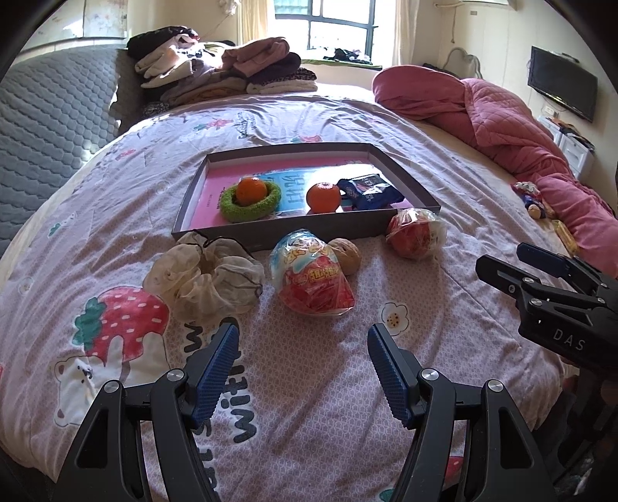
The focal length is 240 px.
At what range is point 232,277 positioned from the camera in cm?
17.6

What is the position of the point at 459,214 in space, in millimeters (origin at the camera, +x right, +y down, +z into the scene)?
(229, -75, 294)

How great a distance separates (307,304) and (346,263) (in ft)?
0.195

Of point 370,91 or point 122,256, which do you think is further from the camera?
point 370,91

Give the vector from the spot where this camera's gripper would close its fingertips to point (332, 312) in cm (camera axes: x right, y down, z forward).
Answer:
(2.0, -0.1, 3.4)

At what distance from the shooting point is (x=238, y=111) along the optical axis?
63.6 centimetres

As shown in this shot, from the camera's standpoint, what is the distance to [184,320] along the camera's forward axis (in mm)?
161

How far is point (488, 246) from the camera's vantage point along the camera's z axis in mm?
249

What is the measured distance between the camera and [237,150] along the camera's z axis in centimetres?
36.3

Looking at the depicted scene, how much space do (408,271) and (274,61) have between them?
124.5cm

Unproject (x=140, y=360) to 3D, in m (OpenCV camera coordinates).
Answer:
(-0.133, 0.077, 0.147)

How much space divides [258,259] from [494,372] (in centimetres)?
24.5

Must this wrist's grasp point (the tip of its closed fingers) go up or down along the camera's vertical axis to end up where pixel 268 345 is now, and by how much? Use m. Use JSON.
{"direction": "down", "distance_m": 0.025}

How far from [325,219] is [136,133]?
0.815 metres

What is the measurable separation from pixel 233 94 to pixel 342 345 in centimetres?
132.2

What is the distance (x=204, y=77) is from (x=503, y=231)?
1400 mm

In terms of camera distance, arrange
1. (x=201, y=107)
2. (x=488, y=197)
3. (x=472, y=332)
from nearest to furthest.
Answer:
(x=472, y=332) < (x=488, y=197) < (x=201, y=107)

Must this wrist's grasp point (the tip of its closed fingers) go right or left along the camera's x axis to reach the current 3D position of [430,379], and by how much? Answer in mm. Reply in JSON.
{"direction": "right", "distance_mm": 45}

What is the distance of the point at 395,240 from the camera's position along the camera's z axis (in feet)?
0.681

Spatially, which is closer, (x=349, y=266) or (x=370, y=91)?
(x=349, y=266)

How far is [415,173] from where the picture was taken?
15.00 inches

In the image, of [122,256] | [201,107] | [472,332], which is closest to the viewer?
[472,332]

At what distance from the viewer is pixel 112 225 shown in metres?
0.256

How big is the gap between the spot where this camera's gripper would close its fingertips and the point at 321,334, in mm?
50

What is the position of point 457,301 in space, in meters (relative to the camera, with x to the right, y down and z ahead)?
(0.147, 0.036, 0.194)

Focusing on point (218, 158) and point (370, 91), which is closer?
point (218, 158)

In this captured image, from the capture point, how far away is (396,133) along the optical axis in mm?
537
